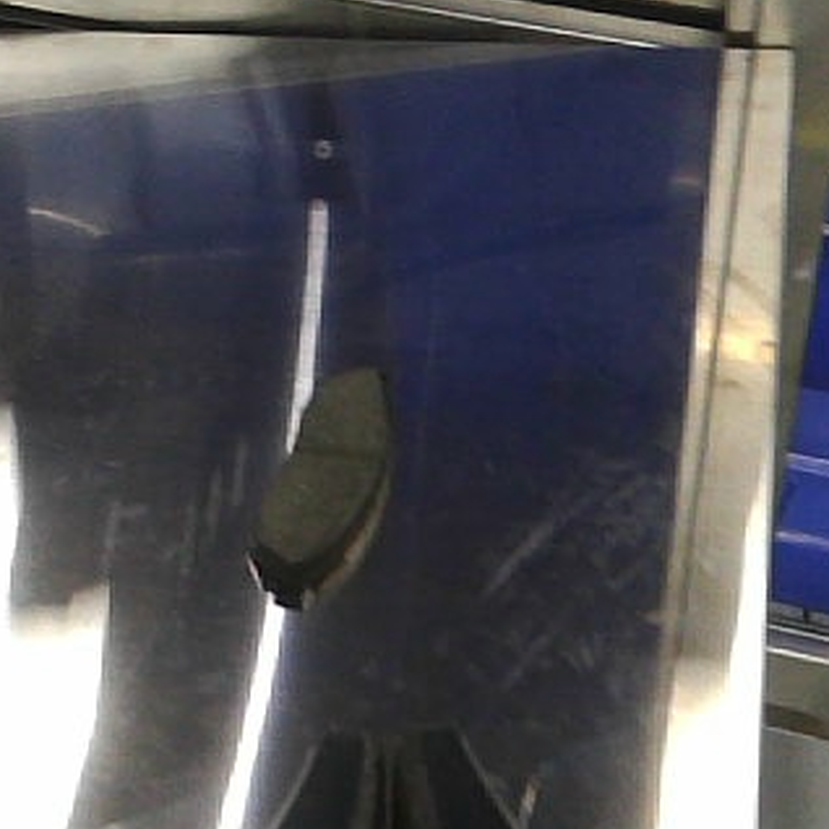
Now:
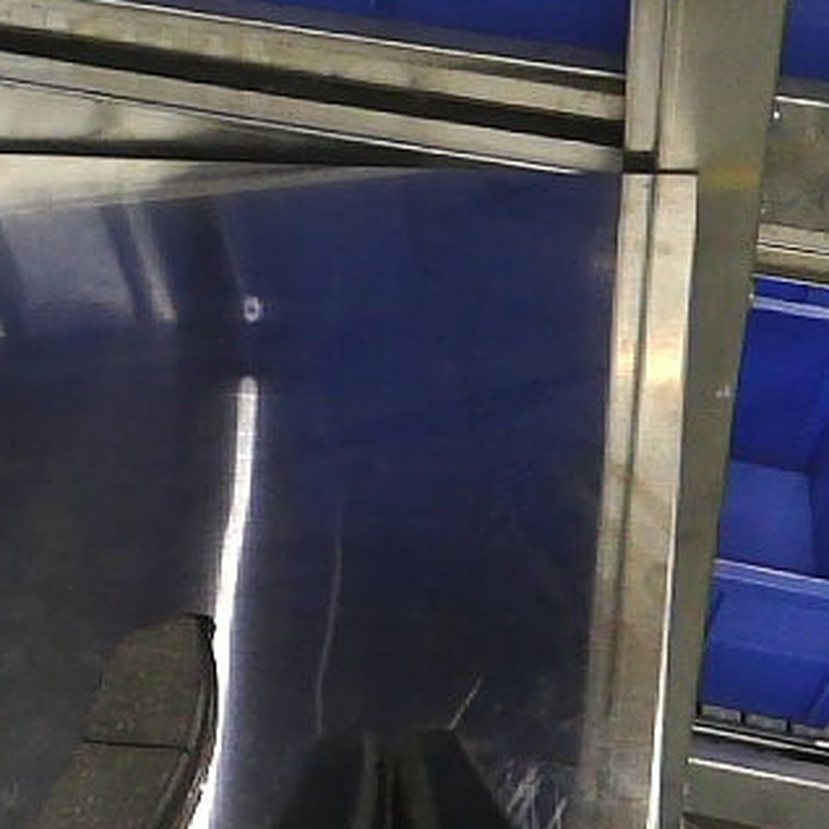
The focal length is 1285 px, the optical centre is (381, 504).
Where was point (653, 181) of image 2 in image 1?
[751, 54]
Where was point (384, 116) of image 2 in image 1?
[508, 1]
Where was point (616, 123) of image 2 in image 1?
[718, 12]
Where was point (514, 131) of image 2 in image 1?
[625, 16]
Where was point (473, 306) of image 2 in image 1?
[594, 151]
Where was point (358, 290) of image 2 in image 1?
[491, 140]
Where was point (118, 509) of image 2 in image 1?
[297, 300]
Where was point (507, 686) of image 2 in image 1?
[638, 425]
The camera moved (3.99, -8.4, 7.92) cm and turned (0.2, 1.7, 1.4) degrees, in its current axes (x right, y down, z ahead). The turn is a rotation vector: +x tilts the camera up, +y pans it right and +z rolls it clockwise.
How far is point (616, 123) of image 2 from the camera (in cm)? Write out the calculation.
In image 1: (718, 12)
Lens distortion: small
Without the rotation = (718, 12) rotated by (-0.2, -1.7, -1.4) degrees = (665, 13)
Shift in y = 13 - 123 = -110 px
Pixels from centre = 13 - 504 = -491 px
Depth = (focal length * move down - pixels from centre * move ahead) / shift = (1285 * (-8.4) - (-491) * 7.92) / (-110) = (-10794 - (-3888.72)) / (-110) = -6905.28 / (-110) = 62.8 cm
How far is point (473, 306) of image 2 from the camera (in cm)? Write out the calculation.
In image 1: (594, 151)
Lens distortion: small
Without the rotation = (594, 151) rotated by (-0.2, -1.7, -1.4) degrees = (546, 153)
Shift in y = 153 - 306 = -153 px
Pixels from centre = 153 - 504 = -351 px
Depth = (focal length * move down - pixels from centre * move ahead) / shift = (1285 * (-8.4) - (-351) * 7.92) / (-153) = (-10794 - (-2779.92)) / (-153) = -8014.08 / (-153) = 52.4 cm
